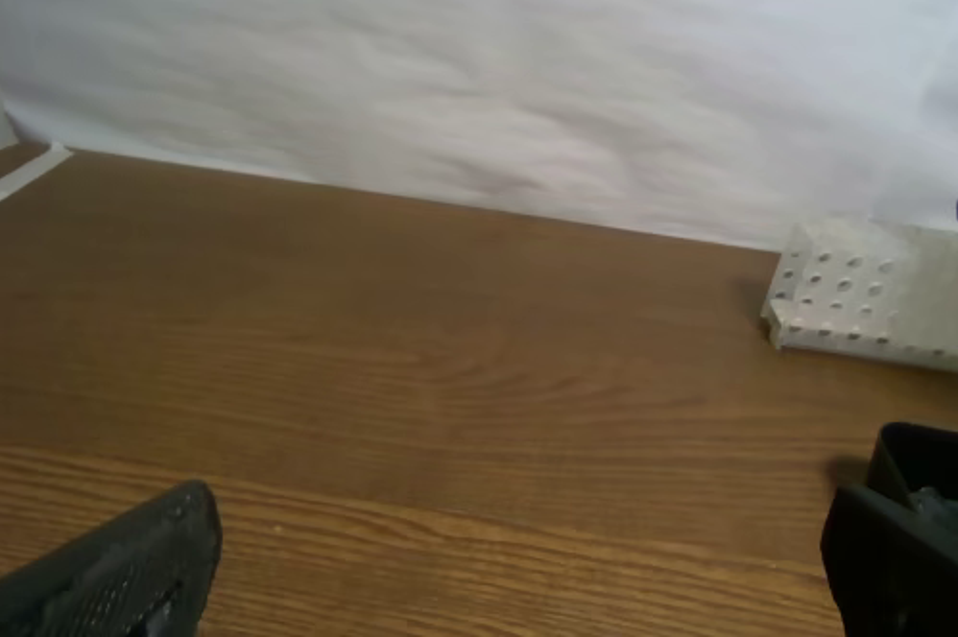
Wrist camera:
How far is it from the fingertips to the white perforated rack @ (889, 292)?
a: 759 mm
b: 447 mm
c: 1291 mm
d: 263 mm
Answer: b
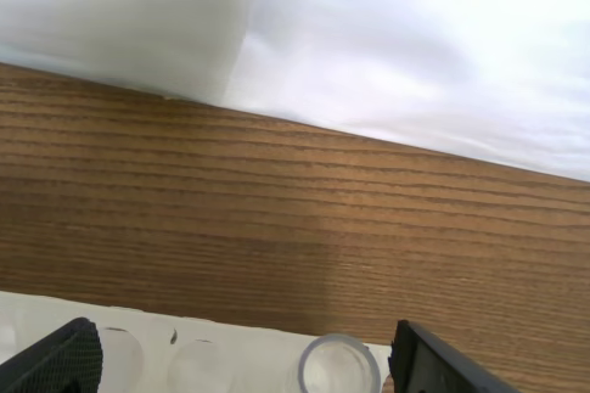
How far is it from the fingertips to the white sheet @ (493, 80)?
a: 98 mm
b: 203 mm
Answer: b
